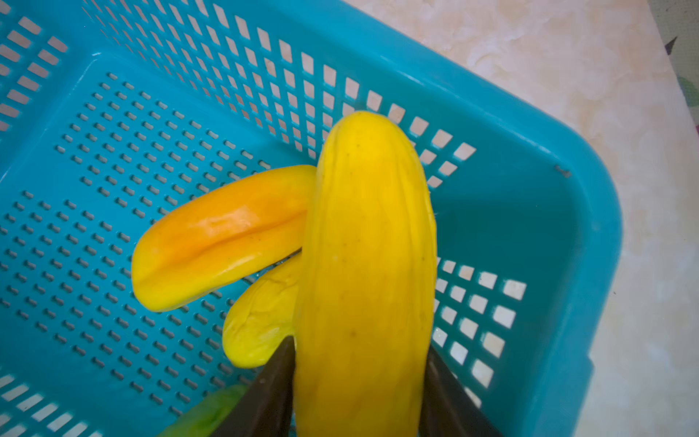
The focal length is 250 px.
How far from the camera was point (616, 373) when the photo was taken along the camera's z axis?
17.7 centimetres

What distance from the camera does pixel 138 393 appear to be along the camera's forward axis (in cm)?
16.2

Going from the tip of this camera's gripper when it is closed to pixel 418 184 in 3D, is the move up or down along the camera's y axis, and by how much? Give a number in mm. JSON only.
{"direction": "up", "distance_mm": 58}

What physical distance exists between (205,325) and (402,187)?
169mm

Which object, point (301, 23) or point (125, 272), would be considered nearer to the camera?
point (301, 23)

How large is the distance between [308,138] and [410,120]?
0.078 metres

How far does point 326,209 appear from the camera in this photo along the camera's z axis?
0.078m

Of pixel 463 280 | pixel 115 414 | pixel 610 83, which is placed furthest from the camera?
pixel 610 83

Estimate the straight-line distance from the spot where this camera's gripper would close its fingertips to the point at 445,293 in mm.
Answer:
70

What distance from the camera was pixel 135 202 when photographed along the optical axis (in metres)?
0.178

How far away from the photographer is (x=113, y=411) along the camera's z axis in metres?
0.157

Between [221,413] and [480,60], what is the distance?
285 mm

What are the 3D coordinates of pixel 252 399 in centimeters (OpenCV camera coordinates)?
(-2.8, 4.9, 6.8)

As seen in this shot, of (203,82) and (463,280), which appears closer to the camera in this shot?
(463,280)

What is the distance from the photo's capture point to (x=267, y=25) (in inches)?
3.89

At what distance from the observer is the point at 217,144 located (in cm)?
18.6

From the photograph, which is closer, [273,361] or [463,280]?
[273,361]

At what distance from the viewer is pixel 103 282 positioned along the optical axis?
17.0cm

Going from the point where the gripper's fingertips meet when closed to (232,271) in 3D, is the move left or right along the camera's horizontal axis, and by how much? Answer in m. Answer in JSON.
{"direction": "left", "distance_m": 0.063}

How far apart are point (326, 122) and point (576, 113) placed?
0.211 m

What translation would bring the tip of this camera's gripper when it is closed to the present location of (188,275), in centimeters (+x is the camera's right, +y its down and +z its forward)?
(-8.5, -1.8, 3.3)

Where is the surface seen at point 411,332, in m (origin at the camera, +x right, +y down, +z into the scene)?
(0.018, 0.035, 0.073)

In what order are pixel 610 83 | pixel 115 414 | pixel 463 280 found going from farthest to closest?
pixel 610 83
pixel 115 414
pixel 463 280

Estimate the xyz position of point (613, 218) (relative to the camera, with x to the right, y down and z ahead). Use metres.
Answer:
(0.087, 0.003, 0.081)

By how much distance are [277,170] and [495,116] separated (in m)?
0.113

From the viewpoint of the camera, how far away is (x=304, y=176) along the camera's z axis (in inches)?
5.70

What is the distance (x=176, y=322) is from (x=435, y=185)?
0.192 m
